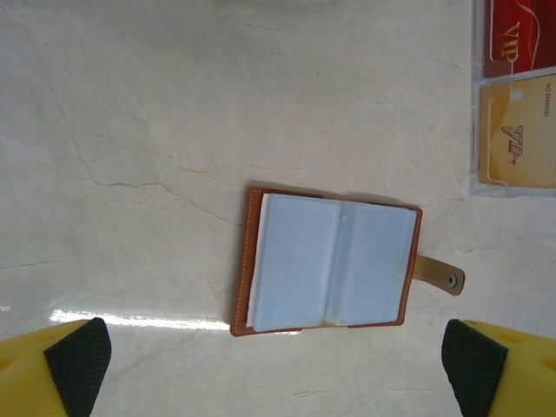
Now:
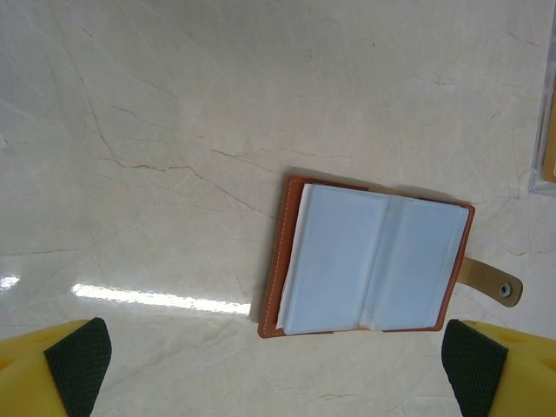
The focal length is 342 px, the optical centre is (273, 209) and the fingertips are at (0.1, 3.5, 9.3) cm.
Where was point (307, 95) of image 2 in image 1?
[262, 118]
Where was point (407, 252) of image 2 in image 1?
[362, 252]
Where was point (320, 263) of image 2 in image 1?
[282, 265]
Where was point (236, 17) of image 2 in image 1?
[196, 54]
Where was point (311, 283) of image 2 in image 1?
[276, 283]
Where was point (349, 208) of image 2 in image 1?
[306, 213]
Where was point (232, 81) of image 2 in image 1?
[195, 107]
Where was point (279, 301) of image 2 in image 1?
[247, 301]
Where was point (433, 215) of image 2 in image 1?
[384, 217]
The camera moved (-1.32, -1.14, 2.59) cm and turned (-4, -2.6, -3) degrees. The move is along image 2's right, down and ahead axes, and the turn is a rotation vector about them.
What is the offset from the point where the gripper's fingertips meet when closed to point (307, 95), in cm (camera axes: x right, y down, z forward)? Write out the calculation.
Same point in image 1: (262, 118)
Lens distortion: small
Corrected for the turn = (262, 118) rotated by (4, 2.6, 3) degrees = (283, 92)
Parallax in x = 283 − 307 = -24 px
Pixels from centre = 283 − 273 = 10 px
Depth = (focal length × move right − pixels from centre × move ahead) ÷ parallax = (342 × (-1.32) − 10 × 2.59) ÷ (-24) = (-451.44 − 25.9) ÷ (-24) = -477.34 ÷ (-24) = 19.9 cm
Right of the camera = (x − centre x) × depth ÷ focal length = (307 − 273) × 19.9 ÷ 342 = 2.0 cm
Down from the camera = (y − centre y) × depth ÷ focal length = (95 − 209) × 19.9 ÷ 342 = -6.6 cm
From the fingertips = (right, down, depth) − fingertips = (2.0, -6.6, 19.9) − (0.1, 3.5, 9.3) = (1.9, -10.1, 10.6) cm
Would the fingertips close on that exact spot? no
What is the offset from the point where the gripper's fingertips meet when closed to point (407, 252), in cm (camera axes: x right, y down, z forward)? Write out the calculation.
Same point in image 1: (362, 252)
Lens distortion: small
Corrected for the turn = (362, 252) rotated by (4, 2.6, 3) degrees = (376, 233)
Parallax in x = 376 − 407 = -31 px
Pixels from centre = 376 − 273 = 103 px
Depth = (focal length × move right − pixels from centre × move ahead) ÷ parallax = (342 × (-1.32) − 103 × 2.59) ÷ (-31) = (-451.44 − 266.77) ÷ (-31) = -718.21 ÷ (-31) = 23.2 cm
Right of the camera = (x − centre x) × depth ÷ focal length = (407 − 273) × 23.2 ÷ 342 = 9.1 cm
Down from the camera = (y − centre y) × depth ÷ focal length = (252 − 209) × 23.2 ÷ 342 = 2.9 cm
From the fingertips = (right, down, depth) − fingertips = (9.1, 2.9, 23.2) − (0.1, 3.5, 9.3) = (9.0, -0.6, 13.9) cm
Would the fingertips close on that exact spot? no
